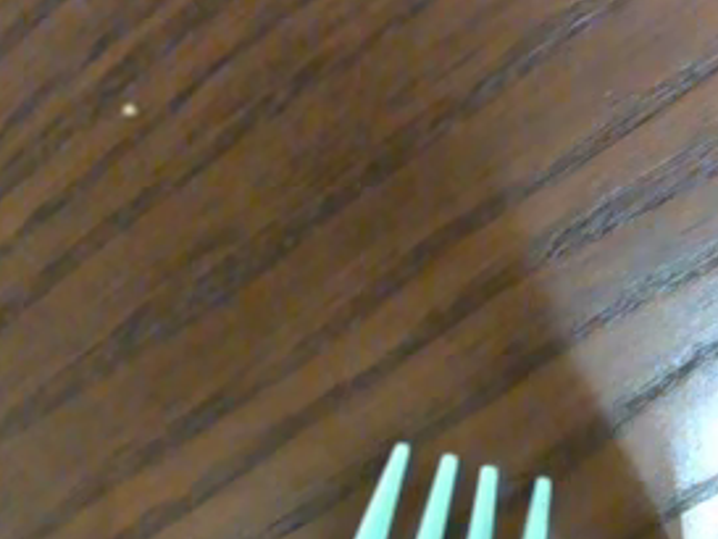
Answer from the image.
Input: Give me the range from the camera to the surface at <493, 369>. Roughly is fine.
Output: 89 mm
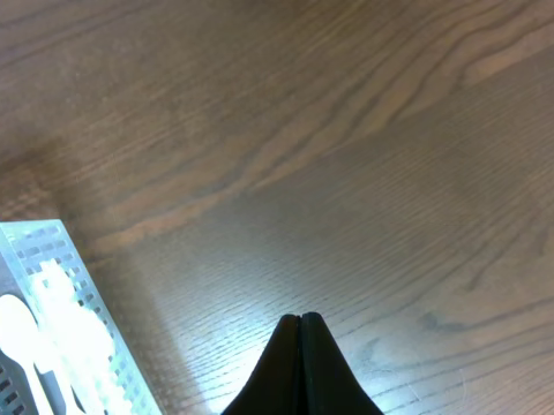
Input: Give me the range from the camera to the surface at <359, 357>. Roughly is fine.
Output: 361 mm
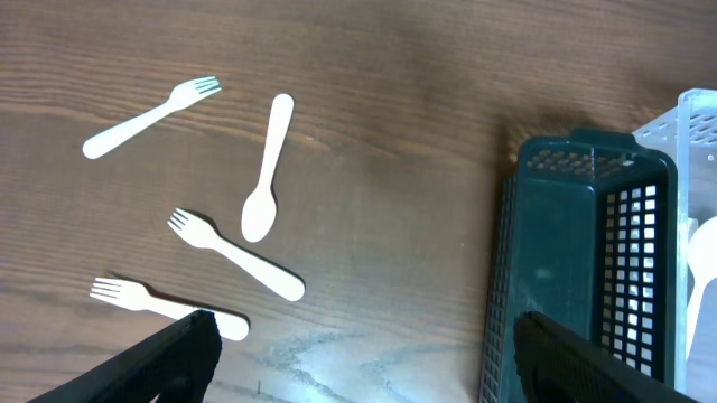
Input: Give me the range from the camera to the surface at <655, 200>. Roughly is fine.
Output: 301 mm
